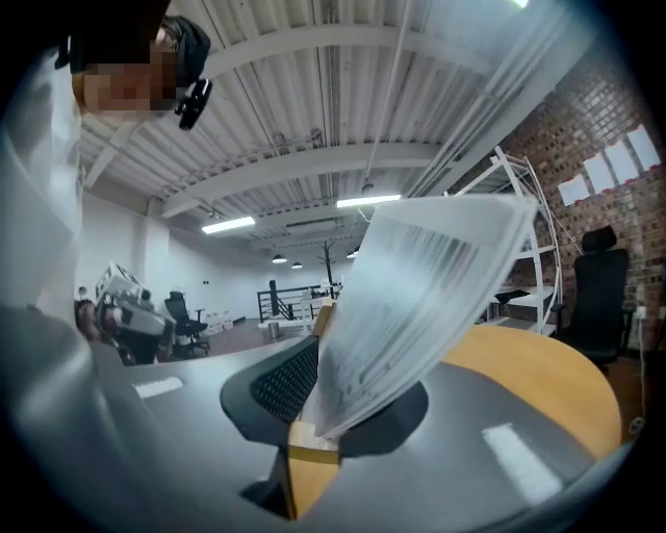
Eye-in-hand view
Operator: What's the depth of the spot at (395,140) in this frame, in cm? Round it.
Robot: 204
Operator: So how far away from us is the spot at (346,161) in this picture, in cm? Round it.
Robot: 205
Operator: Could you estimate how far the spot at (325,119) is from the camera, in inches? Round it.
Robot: 63
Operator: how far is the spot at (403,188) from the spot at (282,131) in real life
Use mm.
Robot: 3059
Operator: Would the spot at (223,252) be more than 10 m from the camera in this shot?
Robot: no
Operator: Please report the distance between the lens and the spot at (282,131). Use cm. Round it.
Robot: 171
